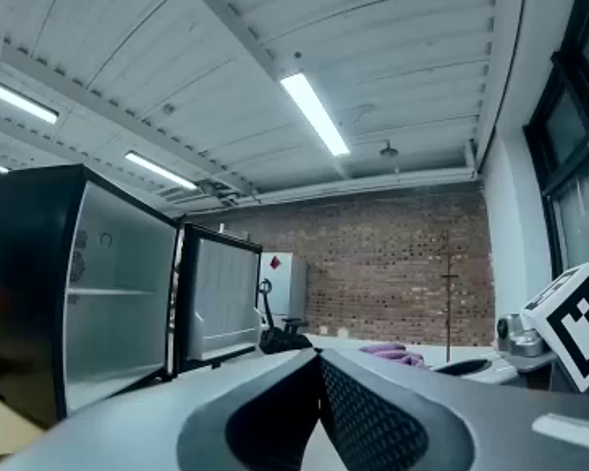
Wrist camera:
The surface at <253, 316> and the surface at <329, 109> are 6 feet apart.
Looking through the camera, the surface at <329, 109> is about 6 feet away.
Checking the surface at <313, 131> against the surface at <89, 199>, the one with less depth is the surface at <89, 199>.
Of the surface at <364, 123> and the surface at <504, 162>, the shallower in depth is the surface at <504, 162>.
Measured in 3D, the distance from the surface at <89, 199> to the surface at <204, 156> is 11 feet.
The depth of the surface at <253, 316> is 3 feet.
The surface at <204, 156> appears at a camera distance of 12 feet.
